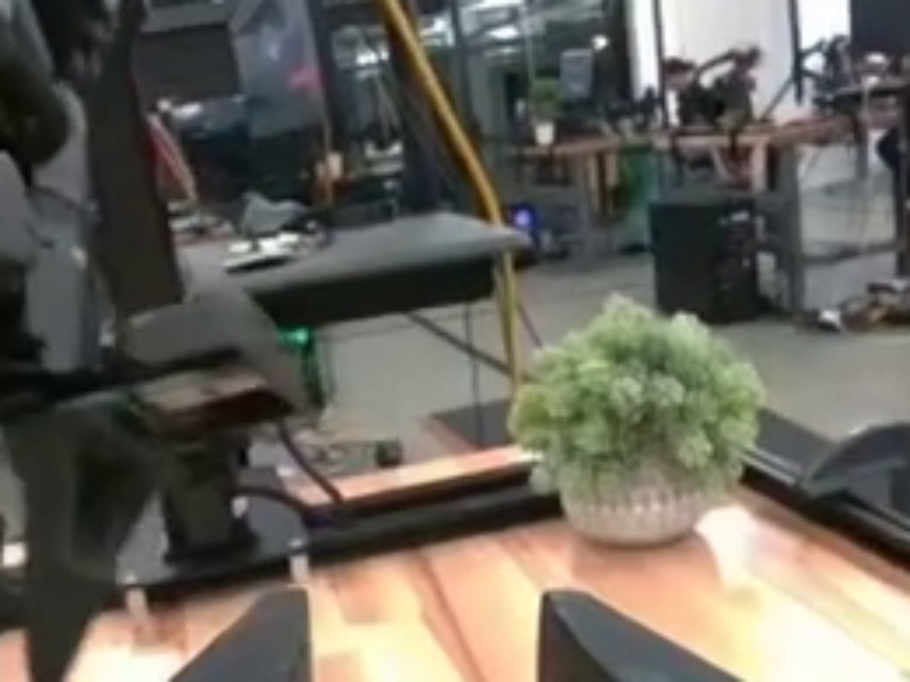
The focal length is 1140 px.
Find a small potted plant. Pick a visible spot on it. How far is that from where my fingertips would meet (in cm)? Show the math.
Where the fingertips would meet: pixel (440, 630), depth ~ 10.9 cm
Small potted plant: pixel (638, 400), depth ~ 63.5 cm
Forward = object depth - fingertip depth = 63.5 - 10.9 = 52.6 cm
Right of the fingertips ~ 16.2 cm
Down from the fingertips ~ -3.9 cm
Total distance = sqrt(forward**2 + right**2 + down**2) = sqrt(52.6**2 + 16.2**2 + (-3.9)**2) = 55.2 cm
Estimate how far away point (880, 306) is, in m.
4.175
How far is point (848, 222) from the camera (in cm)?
464.4
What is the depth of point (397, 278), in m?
1.162
